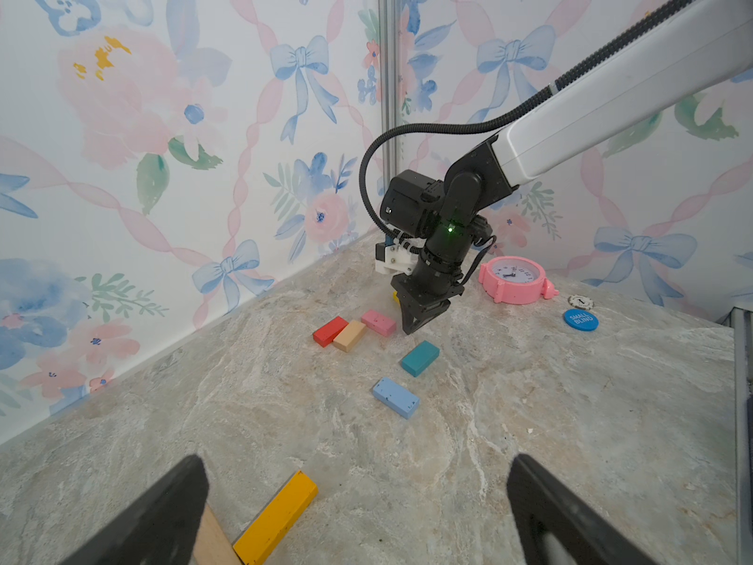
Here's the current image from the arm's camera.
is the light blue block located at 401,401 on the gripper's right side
Yes.
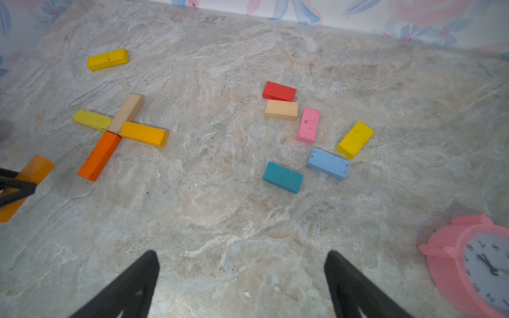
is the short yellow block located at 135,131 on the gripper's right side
No.
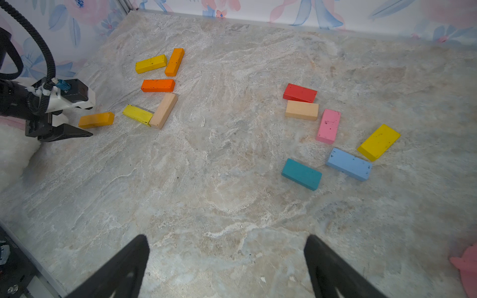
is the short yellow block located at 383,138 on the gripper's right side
Yes.
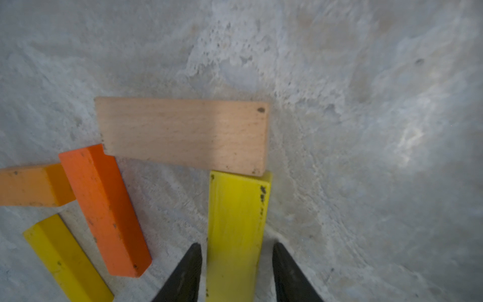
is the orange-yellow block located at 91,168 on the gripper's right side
No.
